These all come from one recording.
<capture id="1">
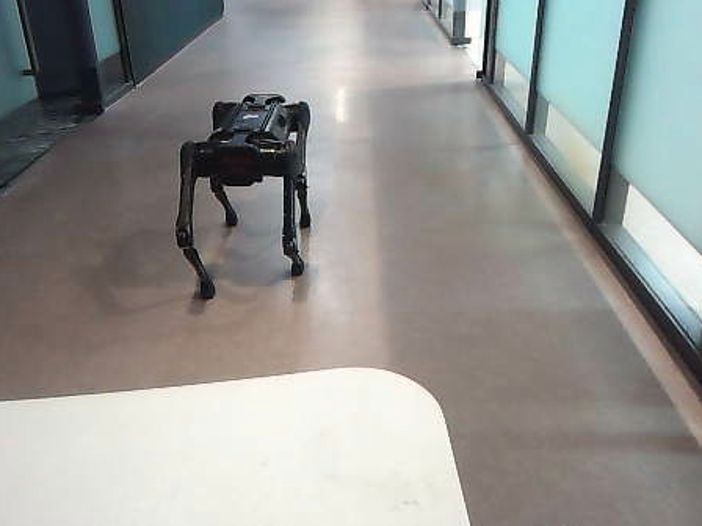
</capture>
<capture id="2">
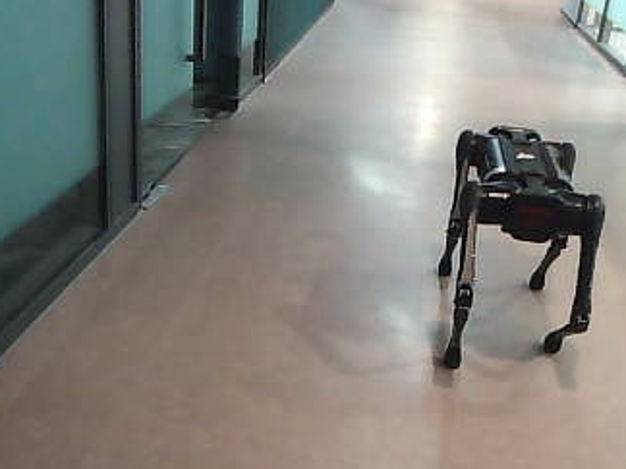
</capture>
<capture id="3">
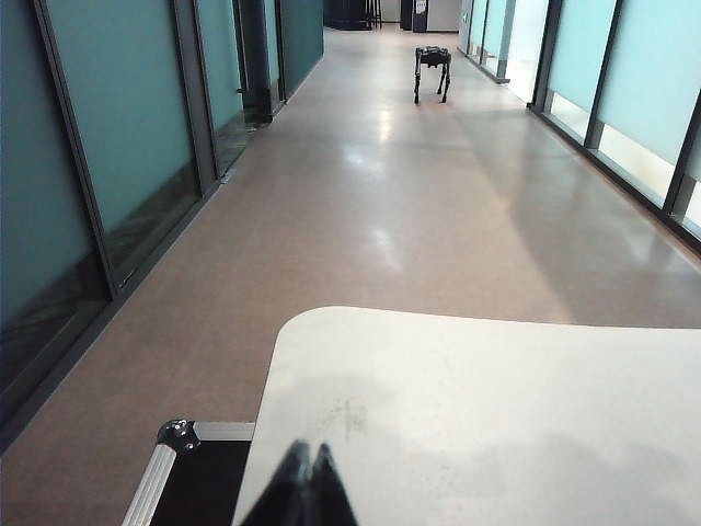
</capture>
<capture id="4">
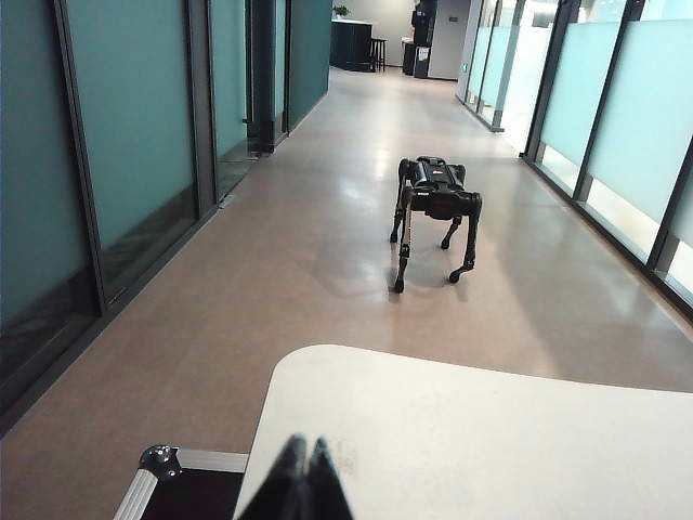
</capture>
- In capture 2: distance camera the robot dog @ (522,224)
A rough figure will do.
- Looking through the camera, the robot dog @ (522,224) is about 2.1 m away.
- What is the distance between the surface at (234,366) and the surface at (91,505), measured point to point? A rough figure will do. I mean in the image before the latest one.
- A string stretched from the surface at (234,366) to the surface at (91,505) would measure 0.5 m.
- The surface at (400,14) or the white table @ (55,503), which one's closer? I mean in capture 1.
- For the white table @ (55,503) versus the surface at (400,14), closer to the camera is the white table @ (55,503).
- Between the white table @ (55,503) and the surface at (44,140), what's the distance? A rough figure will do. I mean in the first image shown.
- As the crow flies, the white table @ (55,503) to the surface at (44,140) is 3.8 m.
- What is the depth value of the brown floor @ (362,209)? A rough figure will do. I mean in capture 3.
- The distance between the camera and the brown floor @ (362,209) comes out to 2.6 m.
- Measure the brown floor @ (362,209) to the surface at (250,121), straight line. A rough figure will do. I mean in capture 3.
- The real-world distance between the brown floor @ (362,209) and the surface at (250,121) is approximately 2.0 m.
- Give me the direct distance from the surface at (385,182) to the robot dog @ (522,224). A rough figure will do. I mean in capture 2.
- A straight line from the surface at (385,182) to the robot dog @ (522,224) would be 1.6 m long.
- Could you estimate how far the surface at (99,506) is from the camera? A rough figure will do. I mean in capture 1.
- In camera coordinates, the surface at (99,506) has a depth of 0.3 m.
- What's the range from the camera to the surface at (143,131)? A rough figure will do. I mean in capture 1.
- The z-distance from the camera to the surface at (143,131) is 3.9 m.
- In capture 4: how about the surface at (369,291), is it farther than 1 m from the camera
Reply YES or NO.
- YES.
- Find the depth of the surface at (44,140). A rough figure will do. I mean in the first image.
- The distance between the camera and the surface at (44,140) comes out to 3.7 m.
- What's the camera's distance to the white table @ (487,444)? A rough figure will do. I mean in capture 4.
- The z-distance from the camera to the white table @ (487,444) is 0.3 m.
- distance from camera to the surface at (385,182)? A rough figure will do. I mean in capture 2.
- The z-distance from the camera to the surface at (385,182) is 3.6 m.
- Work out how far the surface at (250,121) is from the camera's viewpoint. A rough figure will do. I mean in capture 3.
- The surface at (250,121) lies at roughly 4.1 m from the camera.
